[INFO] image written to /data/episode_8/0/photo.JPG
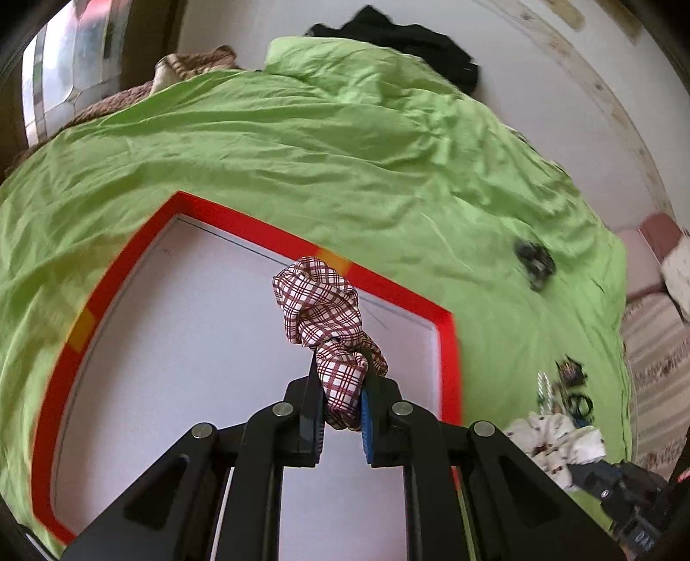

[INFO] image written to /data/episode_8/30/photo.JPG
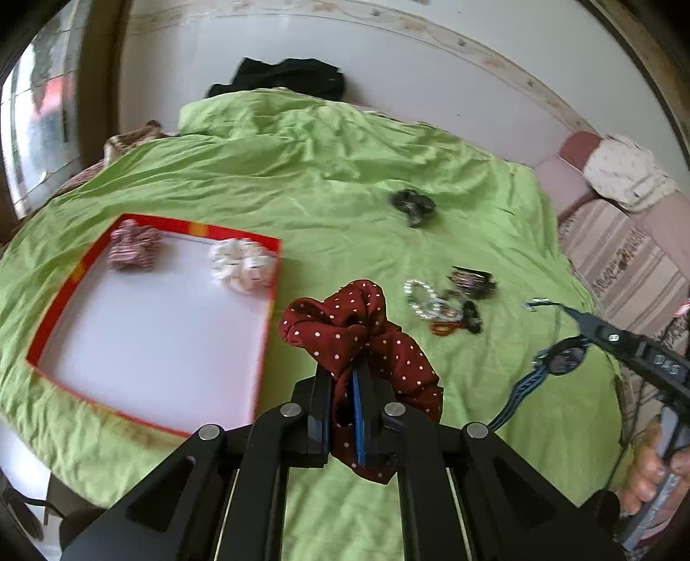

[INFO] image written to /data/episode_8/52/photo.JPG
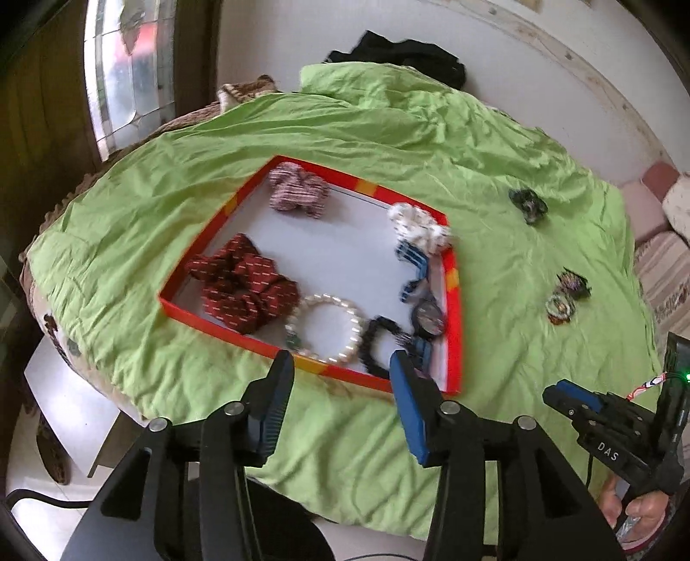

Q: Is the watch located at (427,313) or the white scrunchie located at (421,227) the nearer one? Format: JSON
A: {"value": "watch"}
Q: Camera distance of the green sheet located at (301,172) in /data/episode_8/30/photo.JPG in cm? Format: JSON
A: {"value_cm": 56.9}
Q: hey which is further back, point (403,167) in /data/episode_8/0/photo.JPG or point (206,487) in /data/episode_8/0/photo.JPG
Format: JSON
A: {"value": "point (403,167) in /data/episode_8/0/photo.JPG"}
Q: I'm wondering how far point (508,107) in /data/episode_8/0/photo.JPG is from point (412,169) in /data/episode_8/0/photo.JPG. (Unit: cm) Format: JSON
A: {"value_cm": 48.5}
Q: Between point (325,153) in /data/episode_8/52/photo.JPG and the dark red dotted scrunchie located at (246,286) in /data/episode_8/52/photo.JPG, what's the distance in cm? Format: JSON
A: {"value_cm": 32.0}
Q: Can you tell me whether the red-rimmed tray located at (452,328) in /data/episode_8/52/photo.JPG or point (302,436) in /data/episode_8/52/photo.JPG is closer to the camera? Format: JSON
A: {"value": "point (302,436) in /data/episode_8/52/photo.JPG"}
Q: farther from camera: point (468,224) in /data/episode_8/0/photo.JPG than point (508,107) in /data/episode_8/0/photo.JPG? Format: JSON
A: {"value": false}
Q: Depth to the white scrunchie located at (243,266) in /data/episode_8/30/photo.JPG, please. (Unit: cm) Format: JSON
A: {"value_cm": 27.5}
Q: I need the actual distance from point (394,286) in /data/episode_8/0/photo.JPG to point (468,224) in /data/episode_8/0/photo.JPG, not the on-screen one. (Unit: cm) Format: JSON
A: {"value_cm": 25.9}
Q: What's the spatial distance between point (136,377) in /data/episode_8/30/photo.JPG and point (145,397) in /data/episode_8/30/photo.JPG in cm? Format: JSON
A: {"value_cm": 2.3}
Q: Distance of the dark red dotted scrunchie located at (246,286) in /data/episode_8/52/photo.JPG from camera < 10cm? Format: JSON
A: {"value": false}
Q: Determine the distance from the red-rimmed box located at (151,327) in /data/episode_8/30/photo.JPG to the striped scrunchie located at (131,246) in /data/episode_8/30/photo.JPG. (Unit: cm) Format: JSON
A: {"value_cm": 11.1}
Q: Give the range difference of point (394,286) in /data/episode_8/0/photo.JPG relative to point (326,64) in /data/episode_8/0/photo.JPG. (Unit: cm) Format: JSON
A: {"value_cm": -15.0}
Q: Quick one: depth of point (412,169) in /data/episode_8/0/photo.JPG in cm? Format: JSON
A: {"value_cm": 41.4}
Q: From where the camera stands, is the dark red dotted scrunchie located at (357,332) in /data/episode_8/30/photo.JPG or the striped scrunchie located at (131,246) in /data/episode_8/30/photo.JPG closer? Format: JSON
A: {"value": "dark red dotted scrunchie"}
